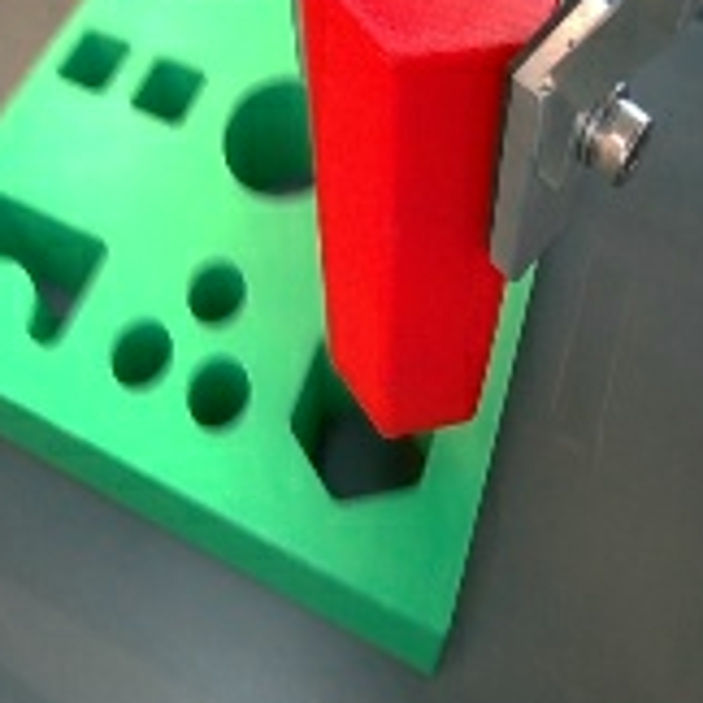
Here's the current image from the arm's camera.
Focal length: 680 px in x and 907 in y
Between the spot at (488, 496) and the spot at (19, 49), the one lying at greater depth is the spot at (19, 49).
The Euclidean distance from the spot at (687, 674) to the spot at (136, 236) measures 241 mm.
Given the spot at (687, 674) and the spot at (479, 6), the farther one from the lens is the spot at (687, 674).
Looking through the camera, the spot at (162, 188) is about 273 mm away.
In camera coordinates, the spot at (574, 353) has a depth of 300 mm.
